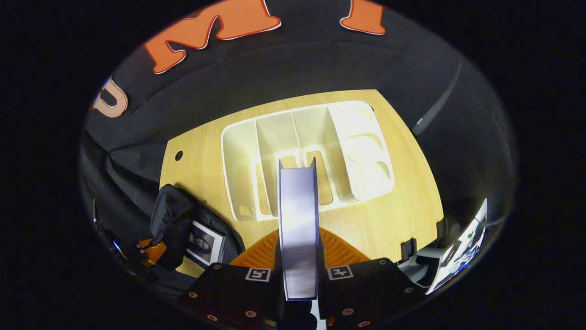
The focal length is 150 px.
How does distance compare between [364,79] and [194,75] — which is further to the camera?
[364,79]

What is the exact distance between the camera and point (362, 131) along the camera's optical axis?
0.29 meters

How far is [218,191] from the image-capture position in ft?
1.46

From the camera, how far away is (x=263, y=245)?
11.1 centimetres

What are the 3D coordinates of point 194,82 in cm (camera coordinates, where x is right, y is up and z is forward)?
(-30.6, 30.2, 29.5)

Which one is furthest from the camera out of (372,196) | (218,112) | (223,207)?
(218,112)

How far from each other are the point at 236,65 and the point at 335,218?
564 millimetres

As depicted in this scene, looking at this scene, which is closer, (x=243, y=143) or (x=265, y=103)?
(x=243, y=143)

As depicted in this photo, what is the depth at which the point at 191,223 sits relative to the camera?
1.206 ft

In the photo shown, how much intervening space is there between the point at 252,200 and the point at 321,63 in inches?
20.51

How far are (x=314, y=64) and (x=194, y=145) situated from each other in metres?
0.60

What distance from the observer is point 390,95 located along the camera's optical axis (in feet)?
1.71

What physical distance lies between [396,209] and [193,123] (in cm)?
87.1

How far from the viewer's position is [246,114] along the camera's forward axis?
1.809 feet

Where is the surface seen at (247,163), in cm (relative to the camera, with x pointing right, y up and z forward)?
(-13.9, 1.7, 43.1)

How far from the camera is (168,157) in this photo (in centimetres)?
54.5

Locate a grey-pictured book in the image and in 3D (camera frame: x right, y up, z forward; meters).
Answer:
[206, 243], at (-0.272, -0.263, 0.344)

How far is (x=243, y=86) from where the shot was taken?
40.2cm
